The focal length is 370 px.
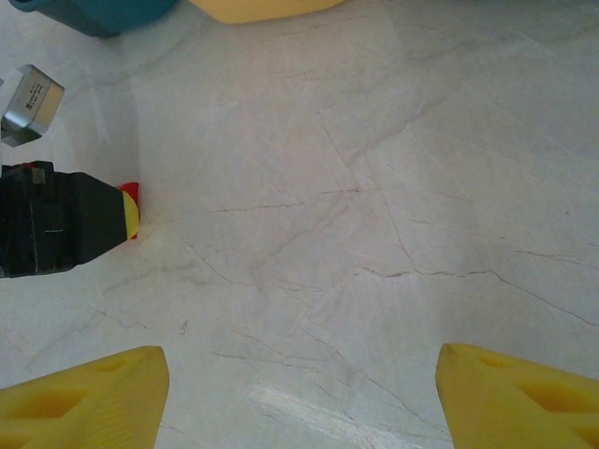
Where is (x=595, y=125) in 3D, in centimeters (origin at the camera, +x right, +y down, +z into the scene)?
(13.8, -4.6, 16.7)

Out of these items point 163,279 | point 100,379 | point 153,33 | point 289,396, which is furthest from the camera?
point 153,33

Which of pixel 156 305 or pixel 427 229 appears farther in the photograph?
pixel 156 305

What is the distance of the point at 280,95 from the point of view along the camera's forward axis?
0.249 metres

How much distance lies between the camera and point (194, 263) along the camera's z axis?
0.881 ft

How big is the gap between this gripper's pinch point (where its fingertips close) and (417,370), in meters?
0.123

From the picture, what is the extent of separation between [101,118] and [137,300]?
175 millimetres

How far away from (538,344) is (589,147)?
0.094m

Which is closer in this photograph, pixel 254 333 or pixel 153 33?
pixel 254 333

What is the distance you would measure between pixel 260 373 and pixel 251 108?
180 mm

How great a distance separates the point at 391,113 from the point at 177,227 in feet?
0.570

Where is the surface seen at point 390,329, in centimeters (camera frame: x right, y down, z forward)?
(5.2, 5.7, 19.9)

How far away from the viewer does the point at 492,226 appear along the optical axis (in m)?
0.182

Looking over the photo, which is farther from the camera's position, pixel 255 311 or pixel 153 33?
pixel 153 33

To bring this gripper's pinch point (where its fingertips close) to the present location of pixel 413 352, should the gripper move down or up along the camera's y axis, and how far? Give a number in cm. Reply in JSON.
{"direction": "down", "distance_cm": 3.2}

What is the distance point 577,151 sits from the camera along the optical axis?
169 mm

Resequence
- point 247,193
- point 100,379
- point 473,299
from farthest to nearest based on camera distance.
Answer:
point 247,193, point 473,299, point 100,379

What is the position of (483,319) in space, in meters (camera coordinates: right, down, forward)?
(0.093, 0.046, 0.180)

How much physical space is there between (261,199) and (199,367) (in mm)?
125

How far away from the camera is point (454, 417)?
0.279 feet

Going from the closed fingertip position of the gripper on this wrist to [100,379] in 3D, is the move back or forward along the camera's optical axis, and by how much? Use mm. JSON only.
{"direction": "back", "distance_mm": 20}

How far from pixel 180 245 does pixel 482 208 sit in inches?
8.05

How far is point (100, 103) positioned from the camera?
0.342 metres

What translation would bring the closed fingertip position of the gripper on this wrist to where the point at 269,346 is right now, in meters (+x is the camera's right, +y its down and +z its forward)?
(-0.018, 0.041, 0.140)

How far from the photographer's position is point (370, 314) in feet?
0.674

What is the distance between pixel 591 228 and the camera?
0.164 metres

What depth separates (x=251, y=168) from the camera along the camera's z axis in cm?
25.3
